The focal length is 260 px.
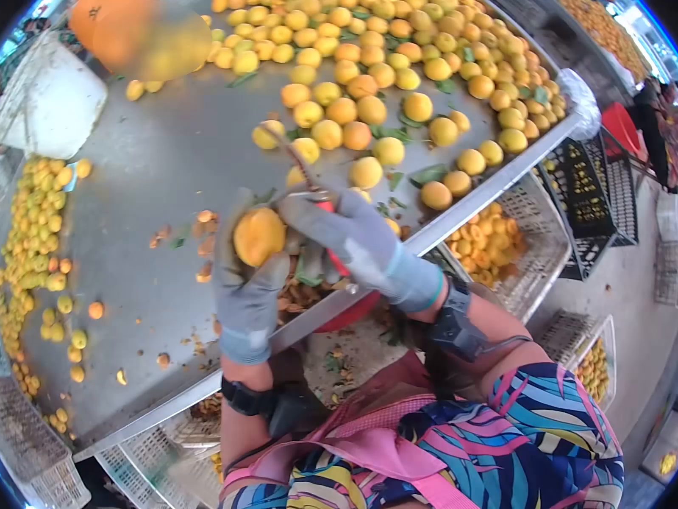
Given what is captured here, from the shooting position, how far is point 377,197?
38.1 centimetres

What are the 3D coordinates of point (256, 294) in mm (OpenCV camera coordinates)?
(-71, 35, 216)

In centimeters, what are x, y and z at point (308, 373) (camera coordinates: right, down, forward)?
(-9.2, 36.2, 73.4)

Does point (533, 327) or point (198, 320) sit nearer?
point (198, 320)

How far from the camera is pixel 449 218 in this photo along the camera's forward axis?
33.0 cm

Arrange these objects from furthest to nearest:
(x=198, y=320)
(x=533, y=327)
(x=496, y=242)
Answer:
(x=533, y=327) > (x=496, y=242) > (x=198, y=320)

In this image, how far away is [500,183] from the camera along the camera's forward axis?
33.0 cm

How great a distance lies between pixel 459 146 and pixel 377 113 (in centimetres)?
15.9

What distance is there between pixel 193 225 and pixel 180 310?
0.455ft

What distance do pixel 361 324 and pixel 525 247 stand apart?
595 mm

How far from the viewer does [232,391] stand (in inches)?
9.20

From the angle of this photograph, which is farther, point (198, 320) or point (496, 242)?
point (496, 242)

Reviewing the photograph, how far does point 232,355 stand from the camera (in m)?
0.23

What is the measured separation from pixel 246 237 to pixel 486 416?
29.6 centimetres

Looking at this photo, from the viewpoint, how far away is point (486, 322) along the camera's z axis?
9.54 inches

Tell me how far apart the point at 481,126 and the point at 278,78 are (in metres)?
0.39

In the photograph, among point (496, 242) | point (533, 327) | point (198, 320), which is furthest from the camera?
point (533, 327)

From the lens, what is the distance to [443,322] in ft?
0.68

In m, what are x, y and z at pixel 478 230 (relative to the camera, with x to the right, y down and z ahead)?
(0.386, -0.069, 0.649)

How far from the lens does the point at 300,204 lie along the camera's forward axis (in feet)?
0.65

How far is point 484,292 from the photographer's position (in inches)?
13.72

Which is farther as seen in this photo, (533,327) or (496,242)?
(533,327)

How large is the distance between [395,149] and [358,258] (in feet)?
0.73
